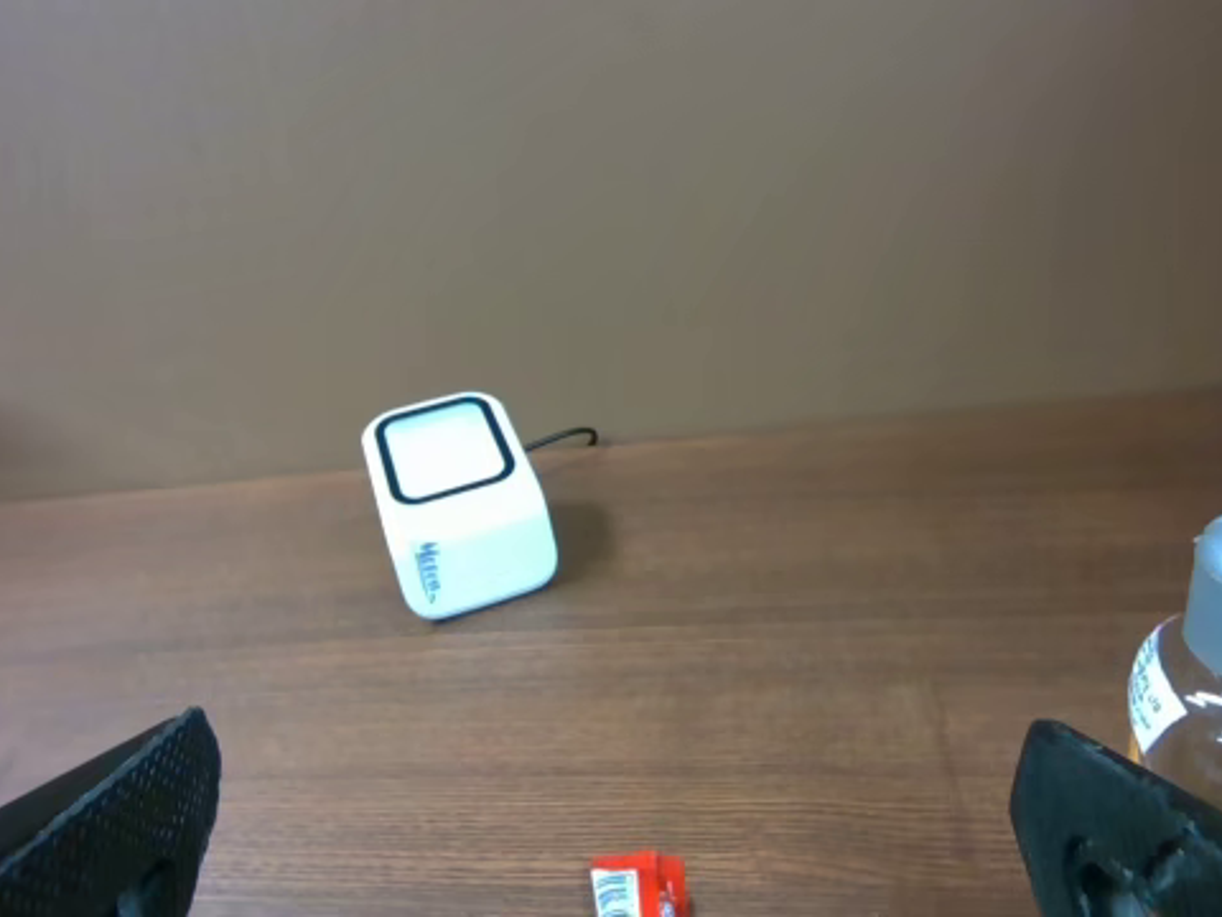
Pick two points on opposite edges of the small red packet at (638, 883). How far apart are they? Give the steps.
Actual size ≈ 3.2 cm
Edges: (591, 883), (683, 883)
Size in the image = 683 - 591 = 92 px
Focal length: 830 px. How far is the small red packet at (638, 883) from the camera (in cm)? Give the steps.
Depth = focal length × actual size / size in the image = 830 × 3.2 / 92 = 28.9 cm
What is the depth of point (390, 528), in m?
0.445
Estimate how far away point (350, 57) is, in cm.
54.0
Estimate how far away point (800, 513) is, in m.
0.504
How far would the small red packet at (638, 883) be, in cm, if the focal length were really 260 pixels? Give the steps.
Depth = focal length × actual size / size in the image = 260 × 3.2 / 92 = 9.0 cm
